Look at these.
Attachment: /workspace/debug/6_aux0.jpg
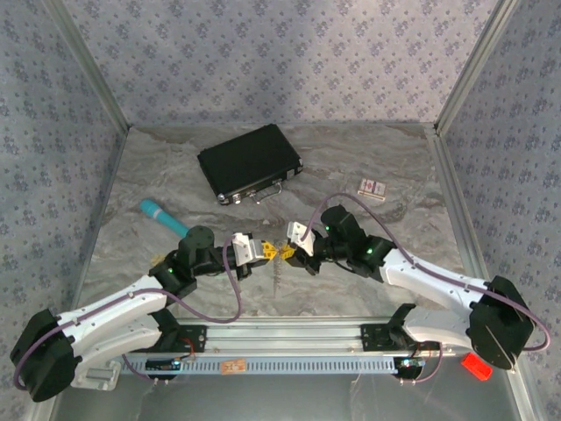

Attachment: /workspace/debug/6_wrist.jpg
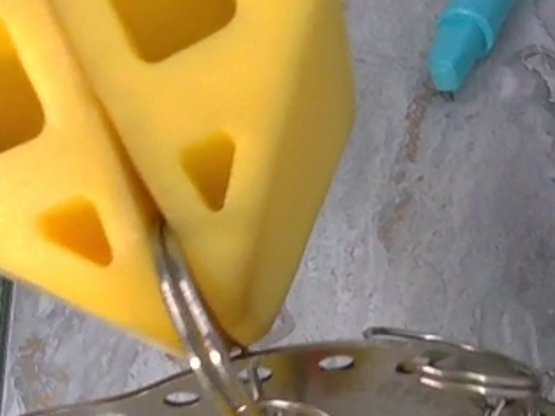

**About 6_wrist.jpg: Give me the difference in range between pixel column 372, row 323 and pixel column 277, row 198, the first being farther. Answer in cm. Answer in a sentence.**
Pixel column 372, row 323 sits deeper in the scene than pixel column 277, row 198, by 21.8 centimetres.

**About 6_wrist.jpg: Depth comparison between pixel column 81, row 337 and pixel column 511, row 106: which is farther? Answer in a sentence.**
Comparing how far pixel column 81, row 337 and pixel column 511, row 106 are from the camera, the farther is pixel column 511, row 106.

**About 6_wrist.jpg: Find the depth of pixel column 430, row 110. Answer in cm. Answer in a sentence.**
The depth of pixel column 430, row 110 is 35.8 centimetres.

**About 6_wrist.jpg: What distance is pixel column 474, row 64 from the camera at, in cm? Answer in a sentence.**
The distance between the lens and pixel column 474, row 64 is 36.2 centimetres.

